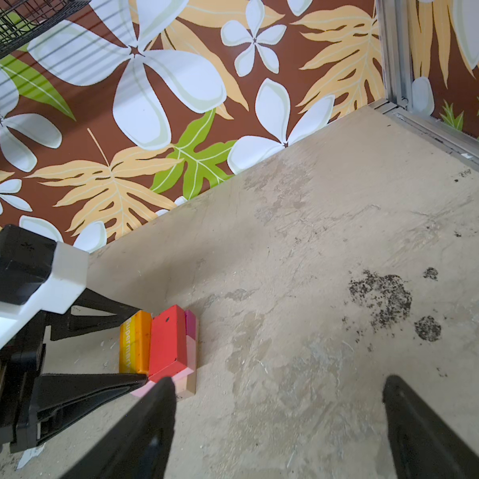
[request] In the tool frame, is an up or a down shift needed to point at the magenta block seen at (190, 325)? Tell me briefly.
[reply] It's down.
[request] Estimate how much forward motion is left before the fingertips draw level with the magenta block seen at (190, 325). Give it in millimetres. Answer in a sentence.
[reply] In the pointing direction, the distance still to close between the jaws and the magenta block seen at (190, 325) is 147mm.
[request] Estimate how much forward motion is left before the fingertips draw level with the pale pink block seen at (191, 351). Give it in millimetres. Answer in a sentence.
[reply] In the pointing direction, the distance still to close between the jaws and the pale pink block seen at (191, 351) is 120mm.
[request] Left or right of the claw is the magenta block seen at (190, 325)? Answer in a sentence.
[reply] Relative to the gripper, the magenta block seen at (190, 325) is on the left.
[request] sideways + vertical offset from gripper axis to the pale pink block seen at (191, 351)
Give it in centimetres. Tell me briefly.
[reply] Go 7.9cm left and 11.6cm down.
